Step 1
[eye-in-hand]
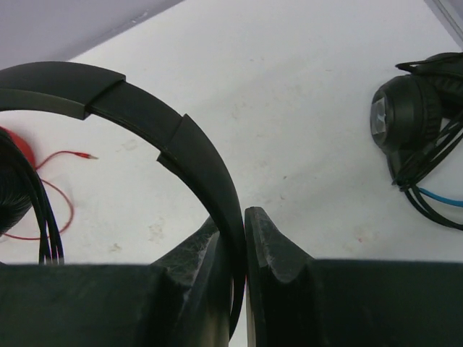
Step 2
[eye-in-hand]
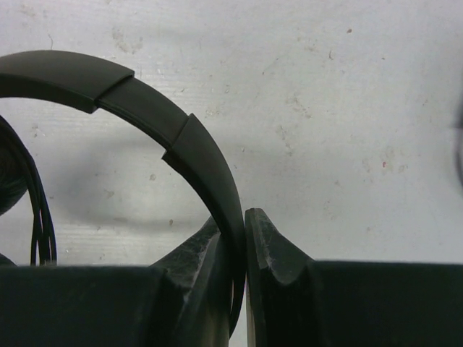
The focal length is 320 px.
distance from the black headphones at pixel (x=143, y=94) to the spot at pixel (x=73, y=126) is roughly 19.3cm
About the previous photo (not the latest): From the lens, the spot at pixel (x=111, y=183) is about 50.0cm away.
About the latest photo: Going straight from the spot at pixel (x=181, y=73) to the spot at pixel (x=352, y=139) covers 16.8cm.
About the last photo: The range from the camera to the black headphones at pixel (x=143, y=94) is 9.1cm.
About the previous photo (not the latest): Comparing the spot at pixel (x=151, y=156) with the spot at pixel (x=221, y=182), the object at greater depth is the spot at pixel (x=151, y=156).
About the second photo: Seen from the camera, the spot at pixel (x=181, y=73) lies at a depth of 26.3cm.
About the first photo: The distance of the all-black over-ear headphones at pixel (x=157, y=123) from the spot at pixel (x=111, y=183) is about 44.8cm.
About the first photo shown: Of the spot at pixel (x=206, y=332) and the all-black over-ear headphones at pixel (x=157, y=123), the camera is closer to the spot at pixel (x=206, y=332).
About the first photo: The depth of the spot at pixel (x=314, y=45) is 48.2cm.
